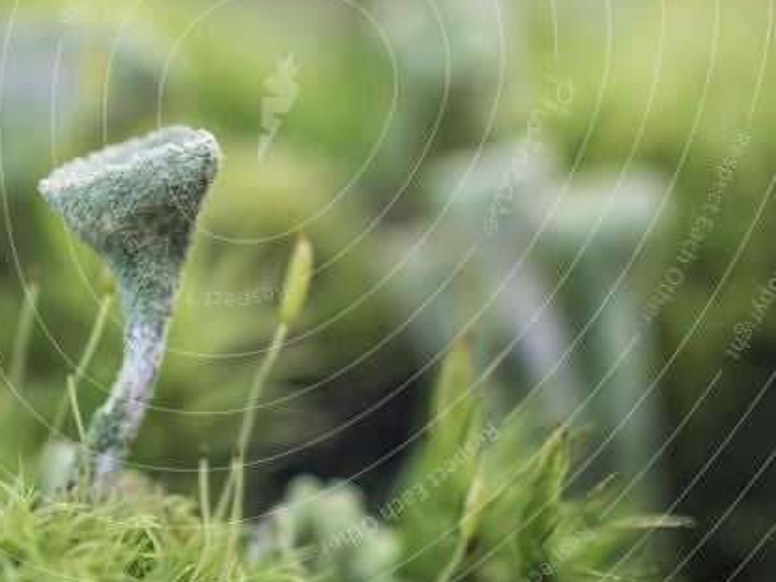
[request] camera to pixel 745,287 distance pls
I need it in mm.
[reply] around 121 millimeters
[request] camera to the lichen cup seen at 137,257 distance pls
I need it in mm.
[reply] around 88 millimeters
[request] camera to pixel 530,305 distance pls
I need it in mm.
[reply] around 113 millimeters
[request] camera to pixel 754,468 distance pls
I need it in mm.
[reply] around 118 millimeters
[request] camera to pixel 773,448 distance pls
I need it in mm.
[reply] around 119 millimeters
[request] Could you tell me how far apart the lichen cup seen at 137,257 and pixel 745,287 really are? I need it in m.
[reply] around 0.047 meters
